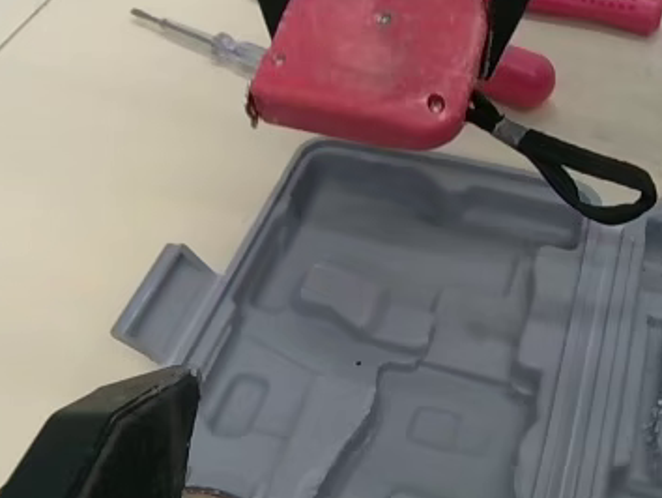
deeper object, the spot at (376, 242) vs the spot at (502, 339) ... the spot at (376, 242)
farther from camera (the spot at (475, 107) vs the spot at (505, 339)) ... the spot at (505, 339)
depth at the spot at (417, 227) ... 28 centimetres
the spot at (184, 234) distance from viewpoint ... 30 centimetres
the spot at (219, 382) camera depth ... 24 centimetres
